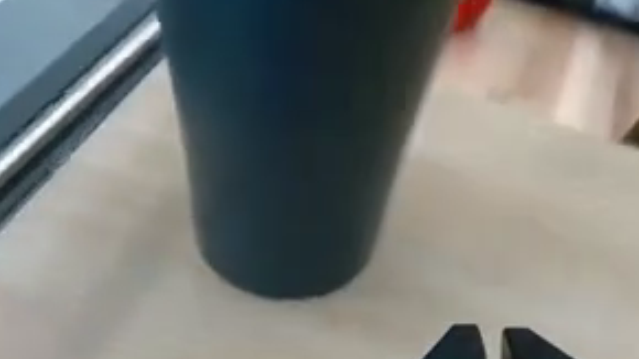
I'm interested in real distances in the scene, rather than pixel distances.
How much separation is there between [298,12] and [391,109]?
0.04 meters

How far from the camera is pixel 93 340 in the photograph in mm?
204

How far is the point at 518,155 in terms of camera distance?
0.28m

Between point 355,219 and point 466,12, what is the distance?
41.7cm

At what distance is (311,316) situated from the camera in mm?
215

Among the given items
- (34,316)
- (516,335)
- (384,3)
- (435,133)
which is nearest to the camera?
(516,335)

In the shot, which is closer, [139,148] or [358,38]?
[358,38]

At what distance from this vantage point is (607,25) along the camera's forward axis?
0.62 metres

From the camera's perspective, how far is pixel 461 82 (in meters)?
0.54

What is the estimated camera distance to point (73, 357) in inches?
7.86

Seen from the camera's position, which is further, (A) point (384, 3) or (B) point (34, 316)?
(B) point (34, 316)

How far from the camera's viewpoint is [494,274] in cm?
23.1

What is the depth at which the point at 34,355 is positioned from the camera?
20.0cm

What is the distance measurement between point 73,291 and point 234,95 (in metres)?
0.09

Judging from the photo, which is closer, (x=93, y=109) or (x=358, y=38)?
(x=358, y=38)

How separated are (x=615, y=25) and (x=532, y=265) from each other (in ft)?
1.53

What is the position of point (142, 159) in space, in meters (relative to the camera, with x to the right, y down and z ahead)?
(-0.059, -0.006, 0.256)

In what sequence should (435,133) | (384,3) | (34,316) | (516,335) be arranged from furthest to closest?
(435,133) → (34,316) → (384,3) → (516,335)

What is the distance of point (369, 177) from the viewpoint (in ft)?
0.64

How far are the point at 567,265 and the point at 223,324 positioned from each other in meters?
0.12

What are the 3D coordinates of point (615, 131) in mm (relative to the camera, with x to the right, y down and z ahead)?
(224, -37, 516)

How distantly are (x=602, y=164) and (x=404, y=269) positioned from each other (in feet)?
0.34

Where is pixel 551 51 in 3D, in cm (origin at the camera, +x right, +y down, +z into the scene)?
(19.4, -10.7, 58.3)
